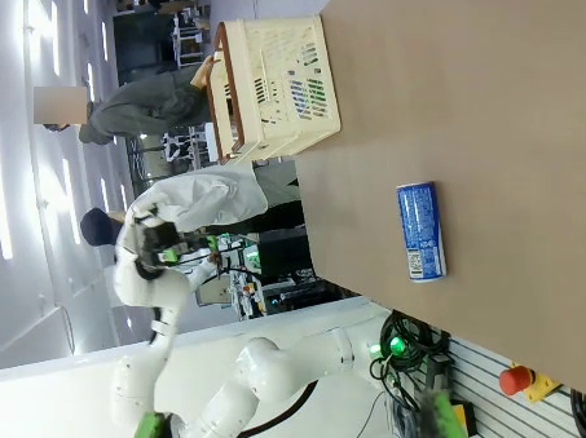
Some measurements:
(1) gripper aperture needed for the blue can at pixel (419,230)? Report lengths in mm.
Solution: I'd put it at 52 mm.
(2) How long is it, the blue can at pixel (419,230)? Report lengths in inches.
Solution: It comes to about 5.2 in.
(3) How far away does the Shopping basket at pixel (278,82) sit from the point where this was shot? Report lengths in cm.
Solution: Roughly 84.7 cm.
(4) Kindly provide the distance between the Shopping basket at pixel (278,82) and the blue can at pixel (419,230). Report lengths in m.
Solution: I get 0.442 m.
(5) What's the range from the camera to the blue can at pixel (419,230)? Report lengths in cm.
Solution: 61.6 cm, roughly.
